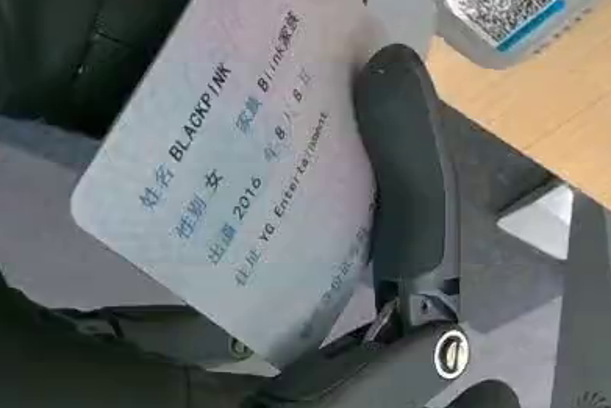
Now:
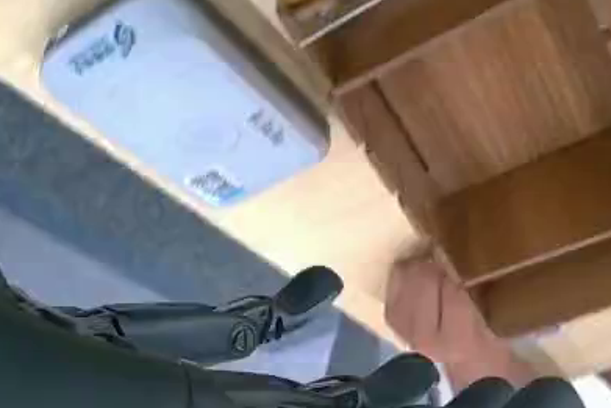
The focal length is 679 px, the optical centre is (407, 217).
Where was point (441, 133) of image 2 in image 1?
out of view
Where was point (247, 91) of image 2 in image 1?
out of view
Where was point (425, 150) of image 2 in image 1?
out of view
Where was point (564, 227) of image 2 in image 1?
out of view
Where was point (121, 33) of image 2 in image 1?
out of view
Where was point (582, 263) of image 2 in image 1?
out of view
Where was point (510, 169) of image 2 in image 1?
out of view
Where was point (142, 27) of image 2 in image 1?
out of view
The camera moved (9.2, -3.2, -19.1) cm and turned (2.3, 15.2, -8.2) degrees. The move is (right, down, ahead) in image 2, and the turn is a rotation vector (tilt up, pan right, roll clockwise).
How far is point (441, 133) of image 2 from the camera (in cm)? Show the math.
In image 1: out of view, so can't triangulate
Estimated depth ≈ 32.3 cm
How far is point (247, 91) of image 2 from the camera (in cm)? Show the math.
In image 1: out of view, so can't triangulate
Estimated depth ≈ 32.8 cm
